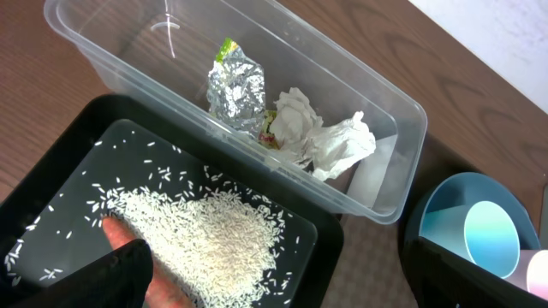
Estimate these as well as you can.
The camera sees the spot at (x=503, y=56) at a depth of 47.1 centimetres.
Ranking the spot at (x=132, y=143) and the spot at (x=378, y=44) by depth, the farther comes out as the spot at (x=378, y=44).
Given the spot at (x=267, y=47) and the spot at (x=18, y=194), the farther one from the lens is the spot at (x=267, y=47).
The camera sees the spot at (x=307, y=144) at a depth of 28.4 centimetres.
